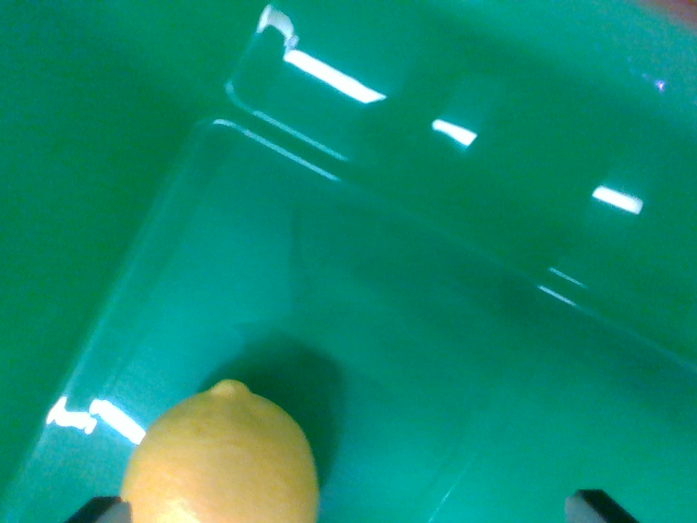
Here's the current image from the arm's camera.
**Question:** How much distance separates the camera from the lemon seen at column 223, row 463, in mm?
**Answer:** 167

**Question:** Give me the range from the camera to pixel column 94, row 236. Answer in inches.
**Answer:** 7.7

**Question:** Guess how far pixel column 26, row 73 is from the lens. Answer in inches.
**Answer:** 5.4

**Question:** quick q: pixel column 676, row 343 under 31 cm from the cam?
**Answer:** Yes

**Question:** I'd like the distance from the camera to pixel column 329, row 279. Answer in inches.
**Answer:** 8.4

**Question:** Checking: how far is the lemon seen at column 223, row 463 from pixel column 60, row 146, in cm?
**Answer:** 8.7

